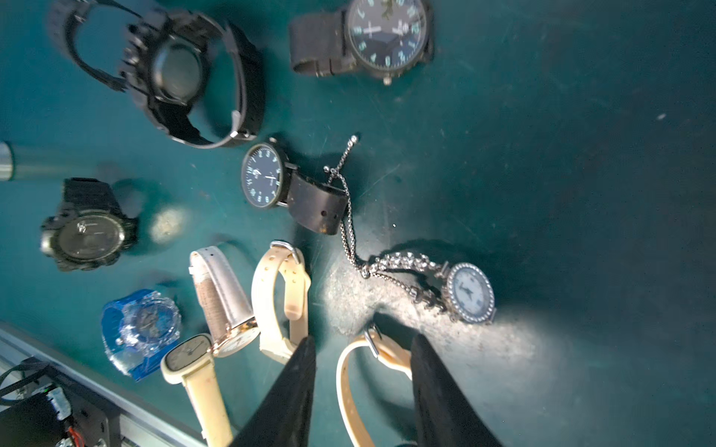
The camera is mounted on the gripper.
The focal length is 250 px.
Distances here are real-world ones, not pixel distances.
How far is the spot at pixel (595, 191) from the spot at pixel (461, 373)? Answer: The distance is about 10.6 cm.
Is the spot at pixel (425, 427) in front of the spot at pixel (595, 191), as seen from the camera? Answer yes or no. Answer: yes
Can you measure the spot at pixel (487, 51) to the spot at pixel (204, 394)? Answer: 26.2 cm
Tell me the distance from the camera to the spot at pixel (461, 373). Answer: About 13.7 cm from the camera.
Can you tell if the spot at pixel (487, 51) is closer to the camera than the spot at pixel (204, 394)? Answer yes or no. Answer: yes
